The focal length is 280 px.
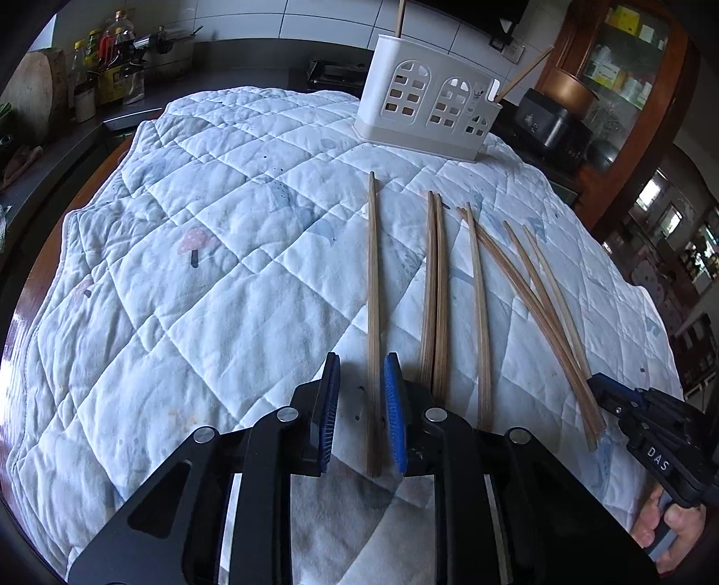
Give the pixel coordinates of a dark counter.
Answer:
(53, 153)

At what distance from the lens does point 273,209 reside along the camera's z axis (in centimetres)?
19.0

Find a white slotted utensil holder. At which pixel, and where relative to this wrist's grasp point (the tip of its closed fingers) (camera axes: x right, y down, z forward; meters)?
[427,116], offset (0.081, -0.253, 0.161)

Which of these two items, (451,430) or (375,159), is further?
(375,159)

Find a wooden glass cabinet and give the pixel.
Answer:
[629, 80]

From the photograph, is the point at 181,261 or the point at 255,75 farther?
the point at 255,75

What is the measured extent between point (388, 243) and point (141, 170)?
25.1 centimetres

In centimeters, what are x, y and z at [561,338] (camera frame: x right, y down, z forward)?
(15.5, 3.7, 17.5)

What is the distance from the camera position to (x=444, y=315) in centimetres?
16.3

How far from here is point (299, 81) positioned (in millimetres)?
573

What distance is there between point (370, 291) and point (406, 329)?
3.0cm

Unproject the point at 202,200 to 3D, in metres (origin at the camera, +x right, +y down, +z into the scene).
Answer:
(-0.123, -0.070, 0.180)

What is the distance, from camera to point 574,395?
0.152 metres

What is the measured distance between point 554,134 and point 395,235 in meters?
0.968

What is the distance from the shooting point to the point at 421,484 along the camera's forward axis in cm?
10.4

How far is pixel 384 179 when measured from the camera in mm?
255

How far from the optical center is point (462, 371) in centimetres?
14.6

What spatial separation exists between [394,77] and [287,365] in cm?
31.1

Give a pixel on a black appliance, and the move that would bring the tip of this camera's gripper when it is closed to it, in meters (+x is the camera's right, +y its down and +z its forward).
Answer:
[552,120], offset (0.677, -0.642, 0.543)

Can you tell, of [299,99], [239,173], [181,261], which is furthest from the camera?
[299,99]

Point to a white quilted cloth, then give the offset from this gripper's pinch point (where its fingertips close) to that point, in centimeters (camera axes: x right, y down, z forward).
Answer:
(215, 278), offset (-8.4, -4.2, 1.2)

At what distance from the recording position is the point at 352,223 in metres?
0.200
